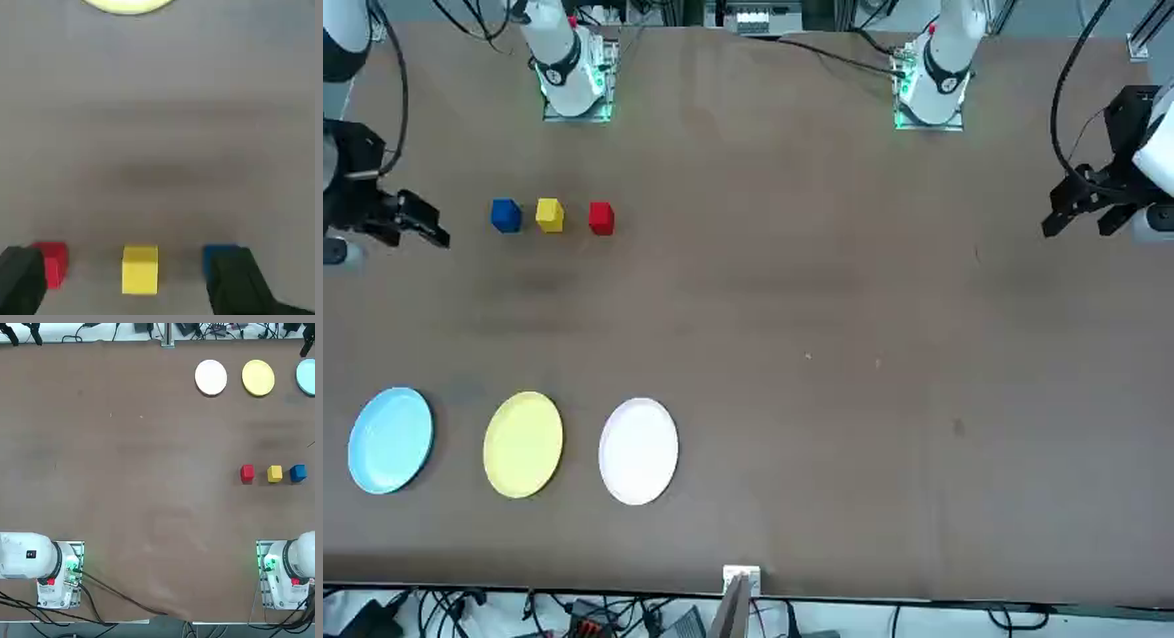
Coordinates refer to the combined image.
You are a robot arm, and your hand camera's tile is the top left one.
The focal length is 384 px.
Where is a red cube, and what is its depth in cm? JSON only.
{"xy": [52, 263], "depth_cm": 52.0}
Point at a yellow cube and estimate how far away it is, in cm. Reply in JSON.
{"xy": [138, 271], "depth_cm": 52.4}
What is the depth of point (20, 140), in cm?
53.1
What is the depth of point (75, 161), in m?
0.54
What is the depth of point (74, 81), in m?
0.51
